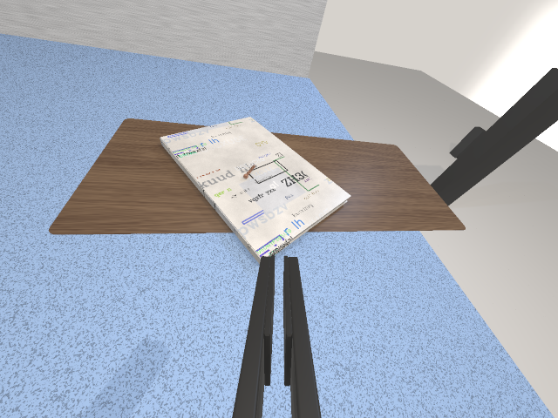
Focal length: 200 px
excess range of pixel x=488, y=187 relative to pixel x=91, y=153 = 1557 mm.
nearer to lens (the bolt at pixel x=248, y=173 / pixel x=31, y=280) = Pixel x=31, y=280.
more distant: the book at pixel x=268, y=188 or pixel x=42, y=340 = The book at pixel x=268, y=188.
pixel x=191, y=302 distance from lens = 183 mm.
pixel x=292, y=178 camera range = 296 mm.
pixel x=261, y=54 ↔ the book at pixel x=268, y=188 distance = 560 mm.
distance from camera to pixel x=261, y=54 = 613 mm.
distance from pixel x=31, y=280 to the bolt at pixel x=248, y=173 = 228 mm.
